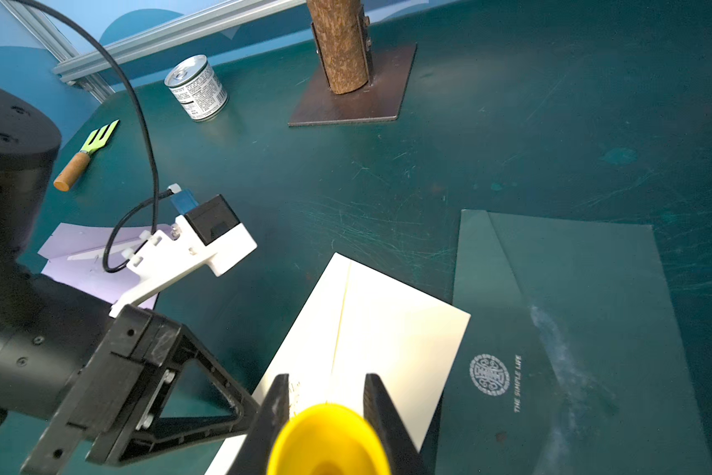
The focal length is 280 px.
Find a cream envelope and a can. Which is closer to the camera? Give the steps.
Cream envelope: pixel (369, 325), depth ≈ 21.2 cm
Can: pixel (191, 80), depth ≈ 42.7 cm
Comparison: 21.2 < 42.7
Closer to the camera: cream envelope
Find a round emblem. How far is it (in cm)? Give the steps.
Position in the image: (488, 370)
Edge pixels: (477, 387), (502, 362)
Apparent size = √((502 - 477)² + (387 - 362)²) = 35 px
Actual size ≈ 2.2 cm
Depth = focal length · actual size / apparent size = 280 · 2.2 / 35 = 17.6 cm
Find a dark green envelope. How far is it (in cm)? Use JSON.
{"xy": [560, 287], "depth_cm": 18.6}
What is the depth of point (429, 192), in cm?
26.0
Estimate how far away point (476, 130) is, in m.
0.28
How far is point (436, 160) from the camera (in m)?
0.28
